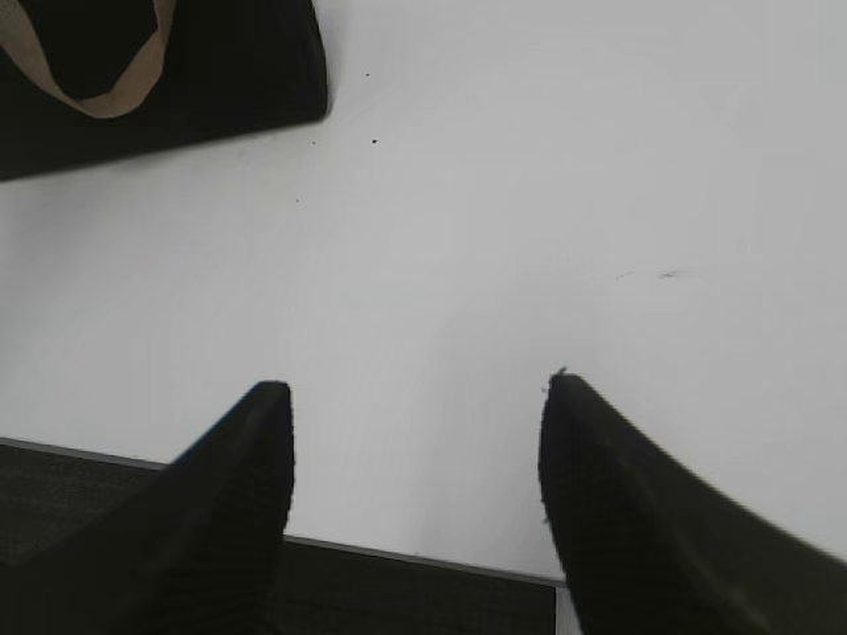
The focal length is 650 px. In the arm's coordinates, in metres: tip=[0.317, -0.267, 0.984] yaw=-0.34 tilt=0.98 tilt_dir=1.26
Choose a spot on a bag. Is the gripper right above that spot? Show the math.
Bag: at (200, 68)
Where the gripper would land: (430, 587)
Gap right in the image ≈ -0.135 m
Gap up in the image ≈ 0.288 m
Image right, in the arm's axes = (cos(yaw), sin(yaw)) = (cos(-0.34), sin(-0.34)) = (0.943, -0.333)
Image up, in the arm's axes = (-sin(yaw), cos(yaw)) = (0.333, 0.943)
Move = gap right * image right + gap up * image up = -0.135 * (0.943, -0.333) + 0.288 * (0.333, 0.943) = (-0.031, 0.317) m
New position = tip + move = (0.317, -0.267) + (-0.031, 0.317) = (0.286, 0.050) m
Length of the move = sqrt((-0.031)^2 + 0.317^2) = 0.319 m
Lined up (within 0.02 m)? 0.319 >= 0.02, so no
